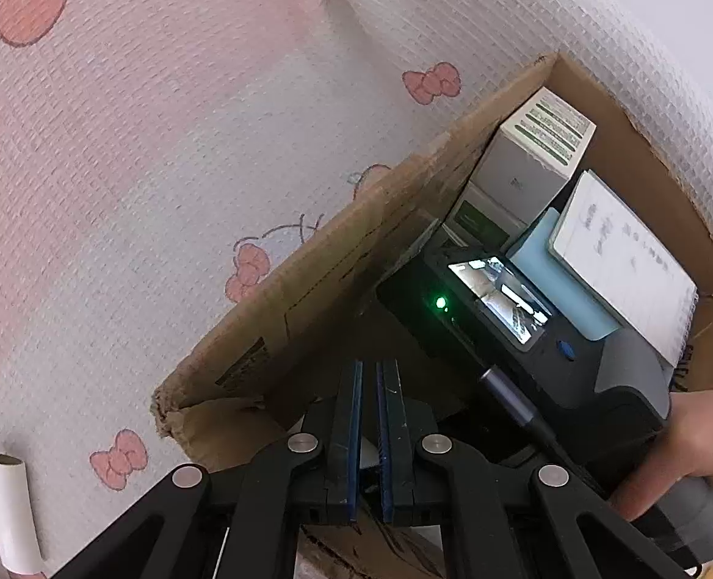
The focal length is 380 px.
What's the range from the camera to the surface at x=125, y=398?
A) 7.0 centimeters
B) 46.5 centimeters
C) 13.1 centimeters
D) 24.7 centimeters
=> D
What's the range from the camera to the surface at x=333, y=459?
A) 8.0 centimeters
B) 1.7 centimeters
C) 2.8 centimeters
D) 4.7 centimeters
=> A
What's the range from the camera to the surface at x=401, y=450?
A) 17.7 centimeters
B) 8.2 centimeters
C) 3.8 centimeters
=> B
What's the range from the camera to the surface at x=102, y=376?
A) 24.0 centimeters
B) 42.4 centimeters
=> A
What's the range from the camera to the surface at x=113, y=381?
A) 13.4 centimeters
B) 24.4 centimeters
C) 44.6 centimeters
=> B
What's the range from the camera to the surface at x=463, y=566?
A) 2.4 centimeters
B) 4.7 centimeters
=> B
